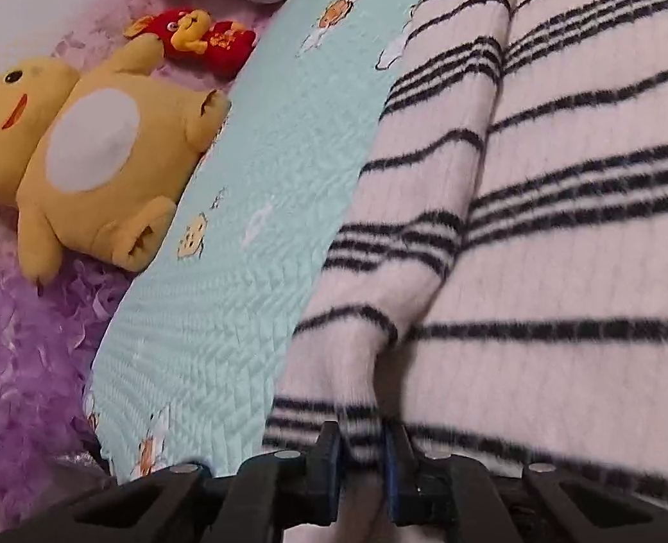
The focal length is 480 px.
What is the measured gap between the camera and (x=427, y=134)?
0.640ft

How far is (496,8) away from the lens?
0.648 ft

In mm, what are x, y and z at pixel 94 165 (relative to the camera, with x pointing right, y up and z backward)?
(-463, 212, -827)

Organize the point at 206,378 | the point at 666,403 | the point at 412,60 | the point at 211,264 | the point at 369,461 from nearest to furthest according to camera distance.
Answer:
the point at 666,403 → the point at 369,461 → the point at 412,60 → the point at 206,378 → the point at 211,264

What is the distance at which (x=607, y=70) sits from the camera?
0.450 ft

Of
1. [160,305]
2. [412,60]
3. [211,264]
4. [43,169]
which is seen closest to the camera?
[412,60]

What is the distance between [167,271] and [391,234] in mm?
586

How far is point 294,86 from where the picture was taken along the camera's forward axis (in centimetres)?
55.1

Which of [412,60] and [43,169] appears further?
[43,169]

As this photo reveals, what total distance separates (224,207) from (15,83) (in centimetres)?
72.3

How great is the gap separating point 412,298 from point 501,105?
9.0 cm

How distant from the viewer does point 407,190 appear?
0.189m

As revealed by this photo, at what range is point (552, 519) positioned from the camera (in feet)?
0.216

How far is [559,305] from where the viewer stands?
0.121 metres

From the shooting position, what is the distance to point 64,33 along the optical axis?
1105 millimetres

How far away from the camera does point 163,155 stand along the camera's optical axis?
0.877m

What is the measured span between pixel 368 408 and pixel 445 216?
7.6 centimetres

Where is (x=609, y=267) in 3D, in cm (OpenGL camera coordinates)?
(7.3, 0.3, -11.2)

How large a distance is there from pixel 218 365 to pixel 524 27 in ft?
1.015

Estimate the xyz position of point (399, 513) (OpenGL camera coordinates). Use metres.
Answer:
(0.013, -0.048, -0.087)

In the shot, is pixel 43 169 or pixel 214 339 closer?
pixel 214 339

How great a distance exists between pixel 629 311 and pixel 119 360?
767mm

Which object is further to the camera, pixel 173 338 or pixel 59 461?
pixel 59 461
